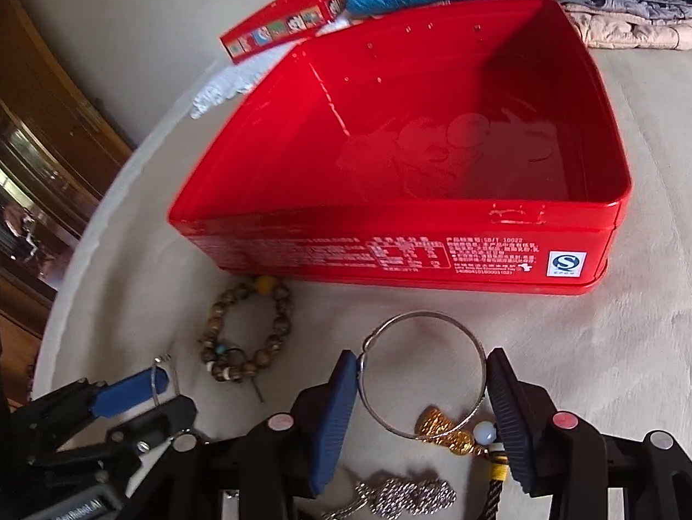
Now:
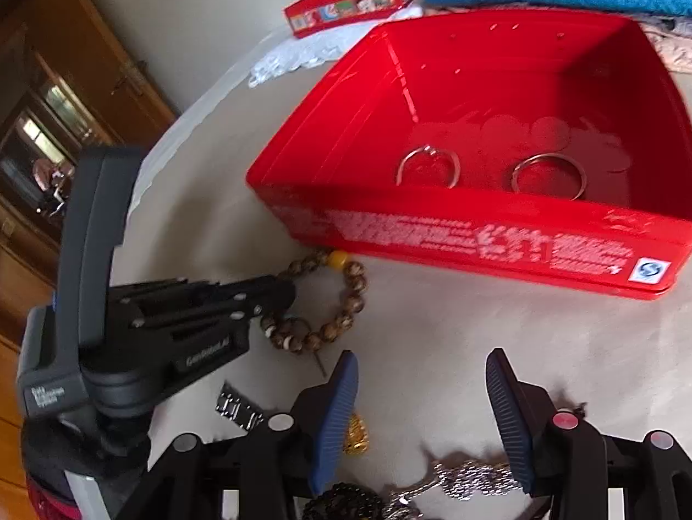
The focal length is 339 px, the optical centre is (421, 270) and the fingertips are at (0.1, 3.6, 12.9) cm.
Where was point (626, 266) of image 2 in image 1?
[537, 262]
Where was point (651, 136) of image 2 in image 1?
[576, 118]
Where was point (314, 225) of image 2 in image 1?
[234, 255]
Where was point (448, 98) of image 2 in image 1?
[370, 109]
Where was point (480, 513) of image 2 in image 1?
out of view
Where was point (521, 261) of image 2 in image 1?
[423, 269]
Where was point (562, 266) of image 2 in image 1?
[467, 270]
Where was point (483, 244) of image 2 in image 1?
[380, 256]
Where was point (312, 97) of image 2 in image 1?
[231, 126]
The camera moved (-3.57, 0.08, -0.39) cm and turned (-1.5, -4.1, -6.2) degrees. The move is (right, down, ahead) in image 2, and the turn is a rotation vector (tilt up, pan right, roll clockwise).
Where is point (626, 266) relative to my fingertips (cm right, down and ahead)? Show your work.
In image 1: (537, 262)
Lens distortion: too large to triangulate
Estimated depth ≈ 13.4 cm
Right of the camera ≈ 9.3 cm
Down from the camera ≈ -0.2 cm
Offset = (right, down, depth) - fingertips = (9.3, -0.2, 13.4) - (0.1, 3.6, 12.9) = (9.2, -3.8, 0.5) cm
Is that point where the fingertips would close? no
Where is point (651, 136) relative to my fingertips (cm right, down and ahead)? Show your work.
In image 1: (576, 118)
Lens distortion: too large to triangulate
Estimated depth ≈ 18.7 cm
Right of the camera ≈ 16.5 cm
Down from the camera ≈ -9.6 cm
Offset = (right, down, depth) - fingertips = (16.5, -9.6, 18.7) - (0.1, 3.6, 12.9) = (16.4, -13.2, 5.8) cm
Is that point where the fingertips would close? no
